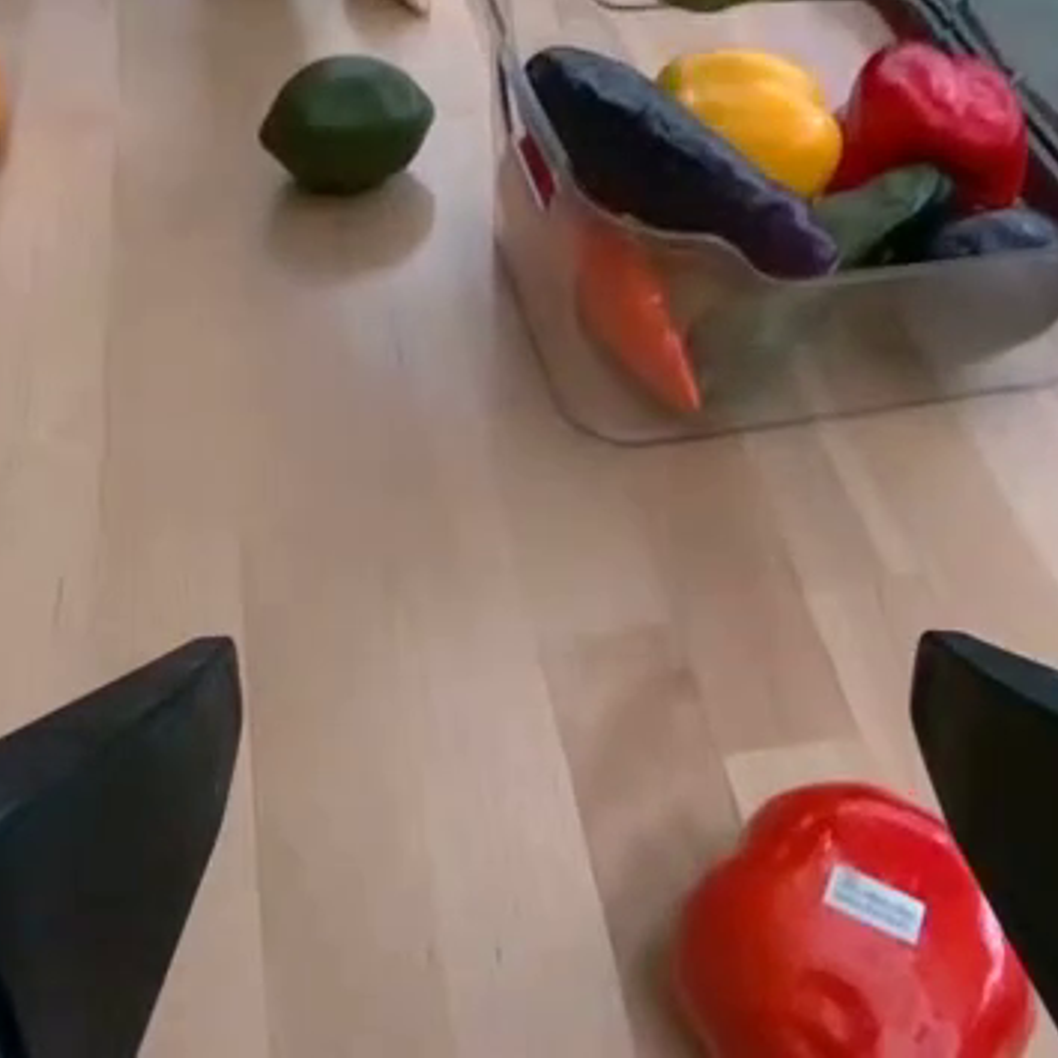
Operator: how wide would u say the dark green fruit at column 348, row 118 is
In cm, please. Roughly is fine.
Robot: Somewhere near 6 centimeters.
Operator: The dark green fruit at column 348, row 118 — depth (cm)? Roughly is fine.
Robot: I'd estimate 41 centimeters.
